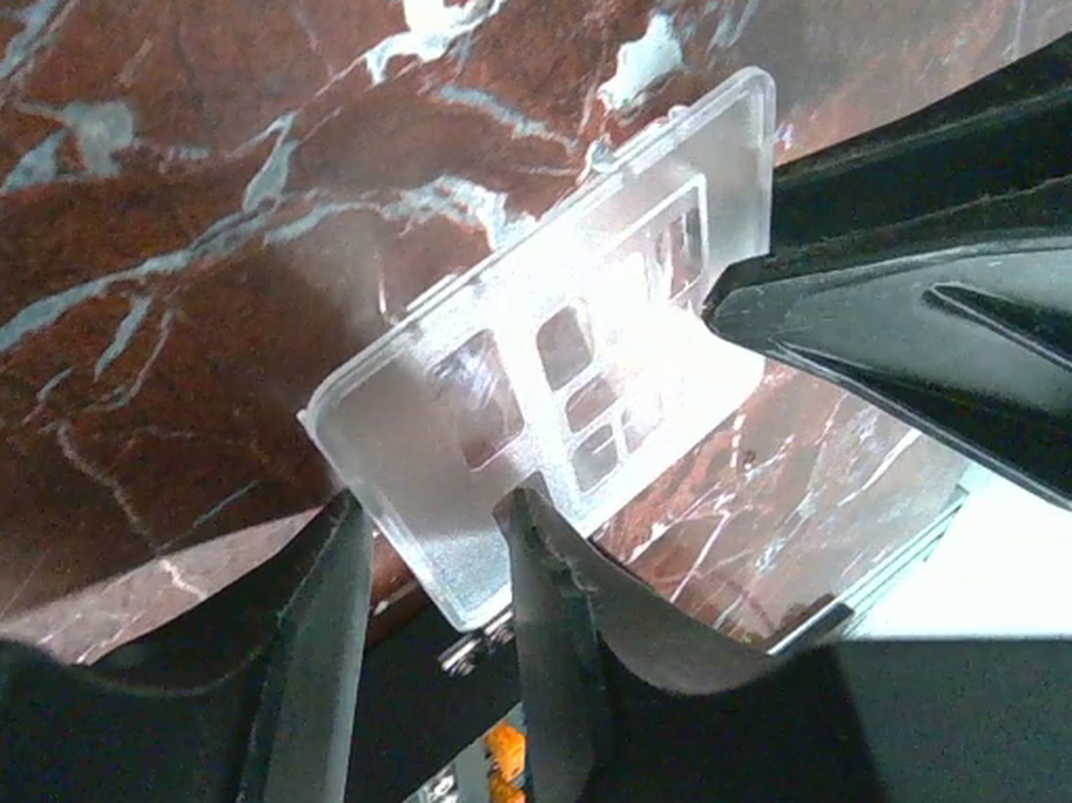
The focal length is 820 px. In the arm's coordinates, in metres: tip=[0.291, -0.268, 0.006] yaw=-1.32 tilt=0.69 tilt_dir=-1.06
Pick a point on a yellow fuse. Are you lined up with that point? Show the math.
Yellow fuse: pixel (504, 743)
Spot straight below the gripper: (409, 493)
Gap right in the image ≈ 0.012 m
Gap up in the image ≈ -0.084 m
Image right, in the arm's axes = (cos(yaw), sin(yaw)) = (cos(-1.32), sin(-1.32)) = (0.248, -0.969)
Image up, in the arm's axes = (-sin(yaw), cos(yaw)) = (0.969, 0.248)
Move = gap right × image right + gap up × image up = 0.012 × (0.248, -0.969) + (-0.084) × (0.969, 0.248) = (-0.078, -0.032) m
New position = tip + move = (0.291, -0.268) + (-0.078, -0.032) = (0.213, -0.300) m
Length of the move = √((-0.078)² + (-0.032)²) = 0.084 m
Lined up (within 0.02 m)? 0.084 ≥ 0.02, so no
